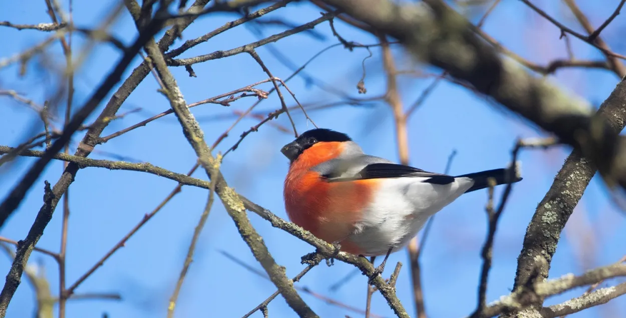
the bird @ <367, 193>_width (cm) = 7.9
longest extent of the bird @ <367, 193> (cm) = 15.0
